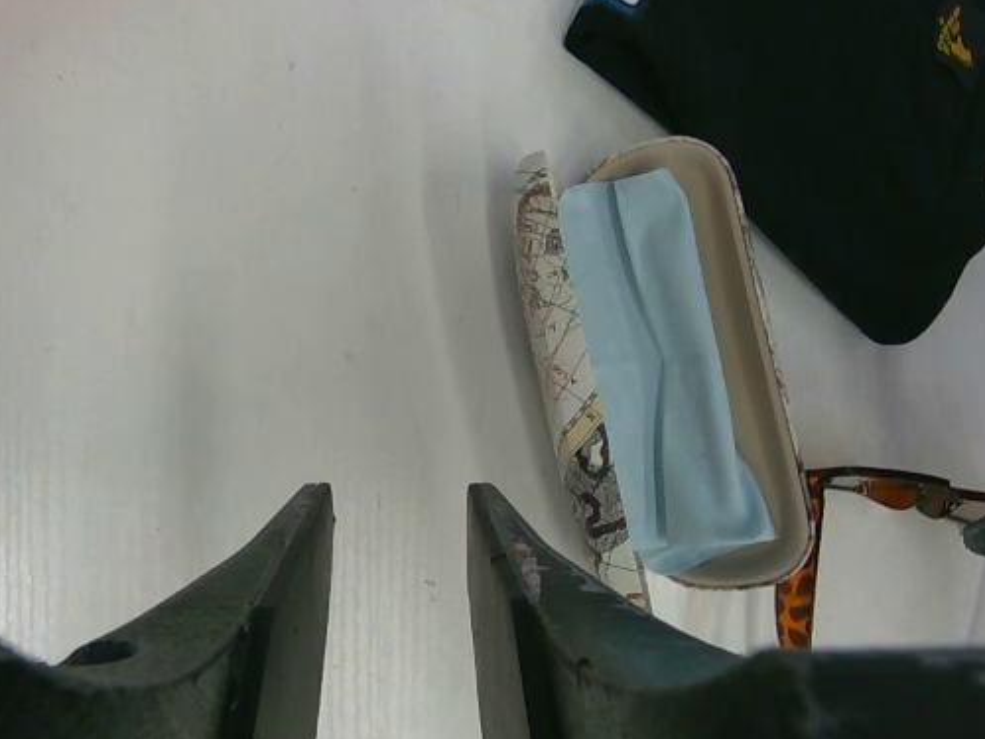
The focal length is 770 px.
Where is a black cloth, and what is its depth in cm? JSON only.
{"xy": [850, 62], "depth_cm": 32.4}
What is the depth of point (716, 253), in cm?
26.6
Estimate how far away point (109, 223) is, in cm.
23.3
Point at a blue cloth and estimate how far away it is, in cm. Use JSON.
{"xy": [696, 505], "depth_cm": 26.5}
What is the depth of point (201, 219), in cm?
24.4
